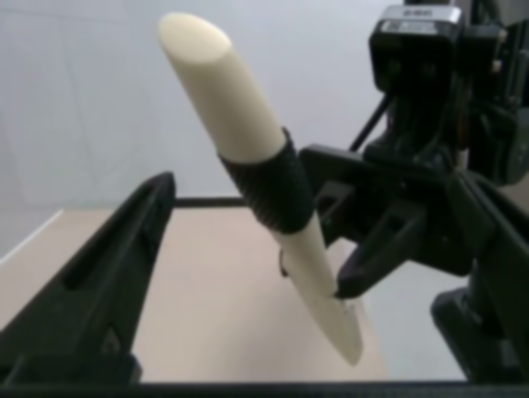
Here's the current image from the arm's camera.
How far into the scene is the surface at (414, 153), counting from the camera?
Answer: 8in
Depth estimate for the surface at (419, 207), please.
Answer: 7in
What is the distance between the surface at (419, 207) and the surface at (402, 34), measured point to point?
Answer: 4in
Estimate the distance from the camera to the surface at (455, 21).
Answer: 7in
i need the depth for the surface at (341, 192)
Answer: 8in
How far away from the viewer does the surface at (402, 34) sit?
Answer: 8in
